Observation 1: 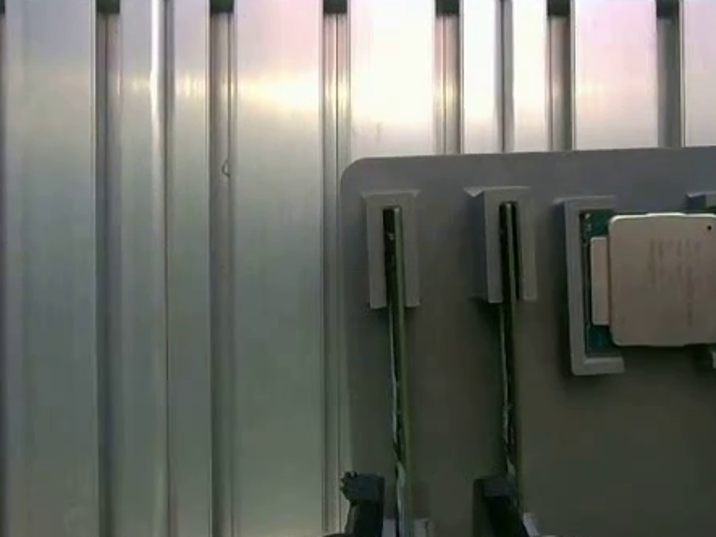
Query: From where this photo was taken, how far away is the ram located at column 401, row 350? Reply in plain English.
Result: I'd estimate 0.196 m.
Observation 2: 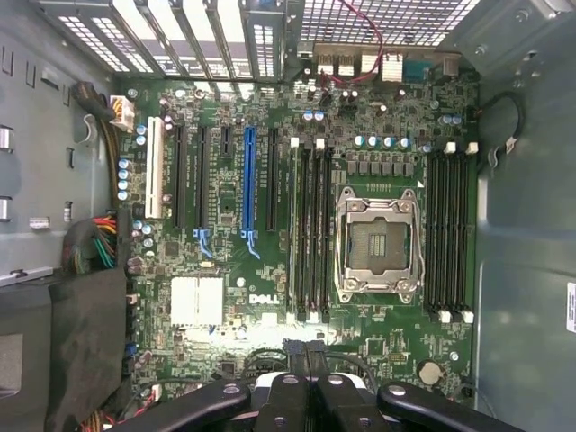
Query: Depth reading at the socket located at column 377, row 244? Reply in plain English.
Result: Depth: 0.322 m.
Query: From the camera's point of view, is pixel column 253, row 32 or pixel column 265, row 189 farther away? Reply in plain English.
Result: Looks like pixel column 265, row 189.
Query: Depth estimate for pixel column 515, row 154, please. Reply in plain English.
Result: Depth: 0.280 m.
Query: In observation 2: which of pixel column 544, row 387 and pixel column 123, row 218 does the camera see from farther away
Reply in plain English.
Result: It would be pixel column 123, row 218.
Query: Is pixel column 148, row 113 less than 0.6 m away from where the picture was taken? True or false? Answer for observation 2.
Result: true
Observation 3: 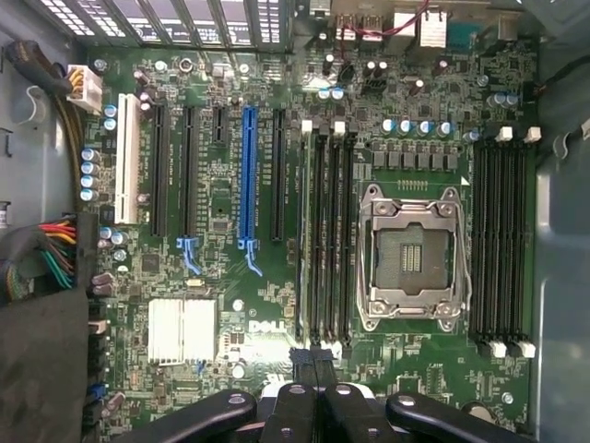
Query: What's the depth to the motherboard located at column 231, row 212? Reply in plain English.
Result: Maybe 0.258 m.
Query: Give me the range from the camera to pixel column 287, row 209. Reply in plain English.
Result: It's 0.259 m away.
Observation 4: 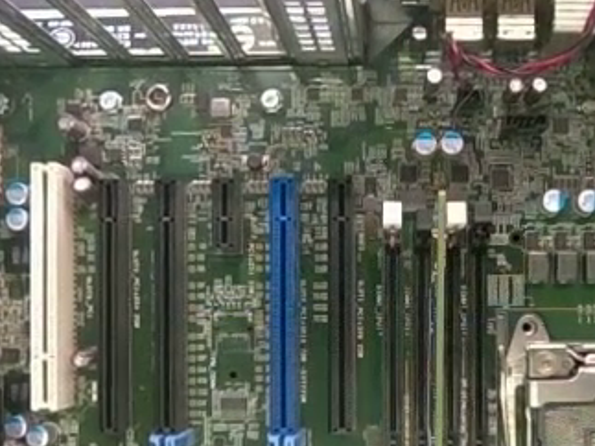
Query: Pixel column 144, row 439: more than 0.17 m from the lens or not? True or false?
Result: true
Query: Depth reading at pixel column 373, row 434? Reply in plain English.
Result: Its depth is about 0.254 m.
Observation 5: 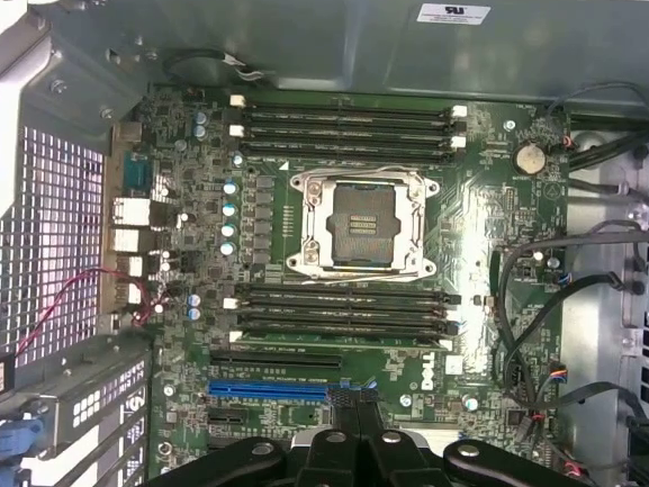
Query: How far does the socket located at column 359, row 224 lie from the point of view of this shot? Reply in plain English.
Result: It's roughly 0.310 m from the lens.
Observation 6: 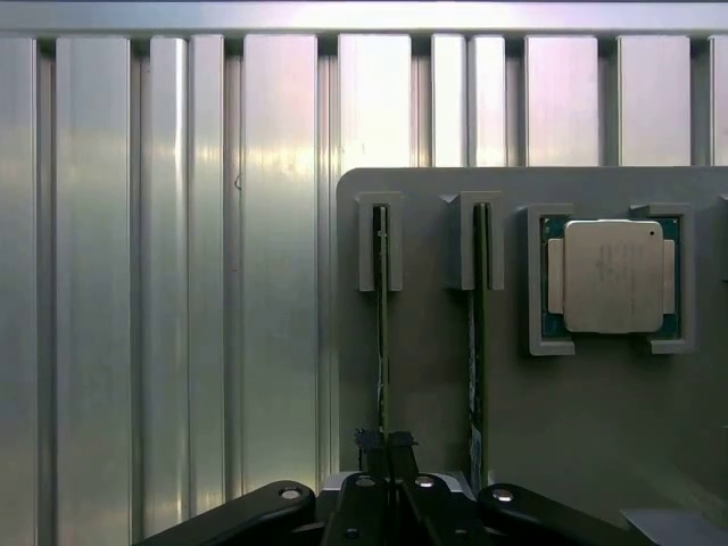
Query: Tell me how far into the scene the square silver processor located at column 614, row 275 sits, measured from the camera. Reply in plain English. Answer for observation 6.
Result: Looks like 0.167 m.
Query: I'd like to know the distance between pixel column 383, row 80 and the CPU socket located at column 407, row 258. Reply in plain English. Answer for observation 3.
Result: About 0.126 m, straight-line.
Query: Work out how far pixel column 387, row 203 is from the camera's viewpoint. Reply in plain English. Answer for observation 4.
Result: Roughly 0.246 m.
